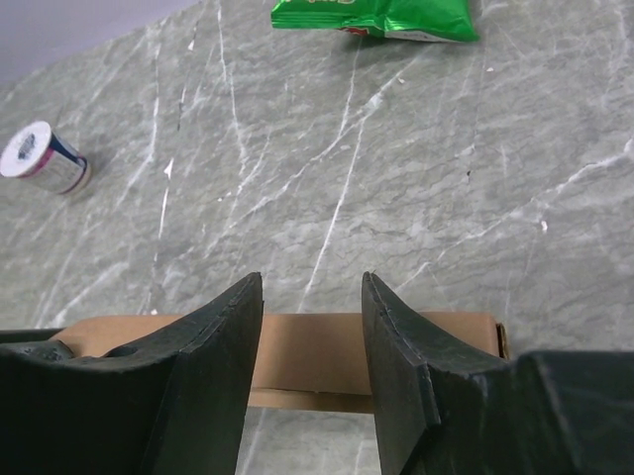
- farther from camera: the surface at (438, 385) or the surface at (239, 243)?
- the surface at (239, 243)
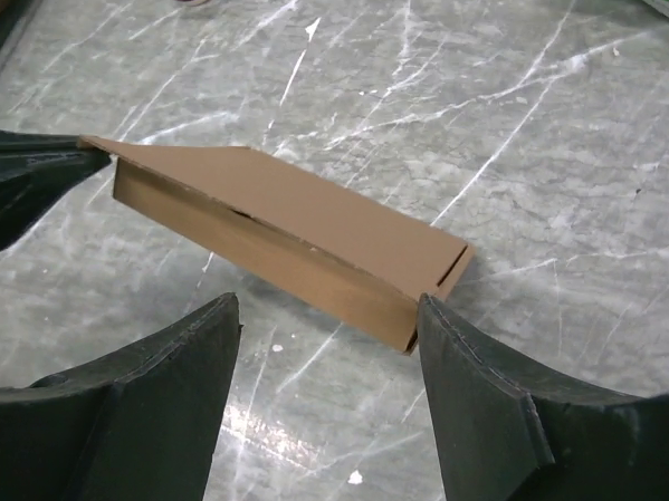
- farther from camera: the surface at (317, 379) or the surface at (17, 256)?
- the surface at (17, 256)
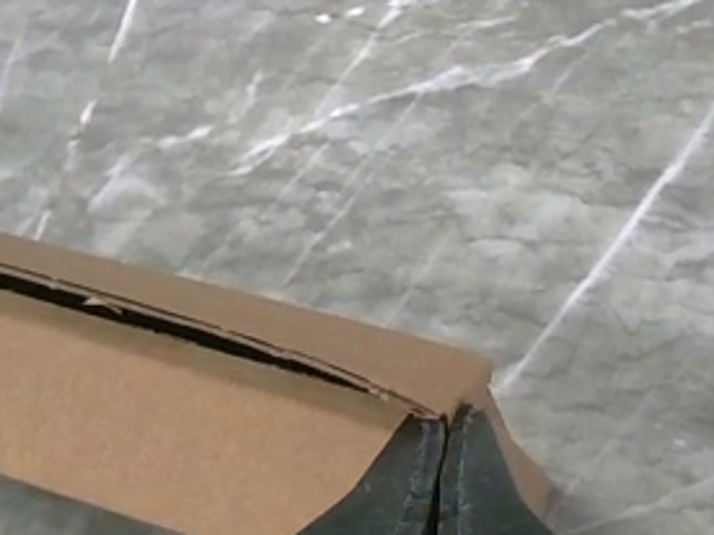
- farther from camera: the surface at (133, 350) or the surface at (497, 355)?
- the surface at (497, 355)
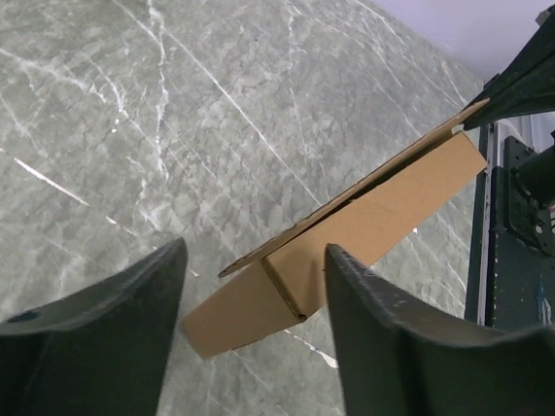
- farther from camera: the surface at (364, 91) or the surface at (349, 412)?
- the surface at (364, 91)
